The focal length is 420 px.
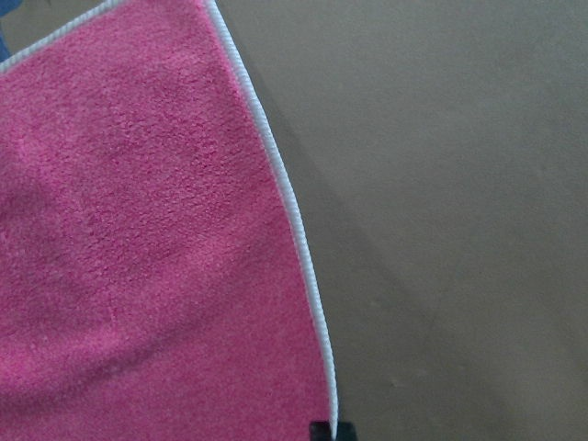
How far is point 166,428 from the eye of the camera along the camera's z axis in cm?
20.6

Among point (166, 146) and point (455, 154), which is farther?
point (166, 146)

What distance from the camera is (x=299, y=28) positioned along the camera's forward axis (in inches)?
8.03

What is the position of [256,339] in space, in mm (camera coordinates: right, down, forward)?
(-18, 56, 199)

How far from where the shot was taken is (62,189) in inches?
8.69

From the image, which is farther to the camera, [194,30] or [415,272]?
[194,30]

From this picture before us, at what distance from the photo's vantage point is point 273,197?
0.20 m

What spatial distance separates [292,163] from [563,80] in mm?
123

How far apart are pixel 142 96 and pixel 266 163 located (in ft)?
0.24

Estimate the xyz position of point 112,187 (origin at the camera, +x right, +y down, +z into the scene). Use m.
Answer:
(-0.093, -0.016, 0.216)

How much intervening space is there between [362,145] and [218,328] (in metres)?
0.11

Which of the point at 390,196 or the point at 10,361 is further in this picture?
the point at 10,361

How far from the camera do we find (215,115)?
0.681 feet

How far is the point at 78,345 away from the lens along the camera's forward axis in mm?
215

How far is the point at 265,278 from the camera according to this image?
19.9 centimetres

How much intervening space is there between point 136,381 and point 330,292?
106 mm

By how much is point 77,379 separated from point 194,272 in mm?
83

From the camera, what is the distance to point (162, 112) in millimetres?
213

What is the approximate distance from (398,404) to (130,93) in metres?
0.20

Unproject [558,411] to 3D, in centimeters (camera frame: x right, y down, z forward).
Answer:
(11.1, 8.1, 17.8)

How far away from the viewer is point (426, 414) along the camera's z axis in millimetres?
187
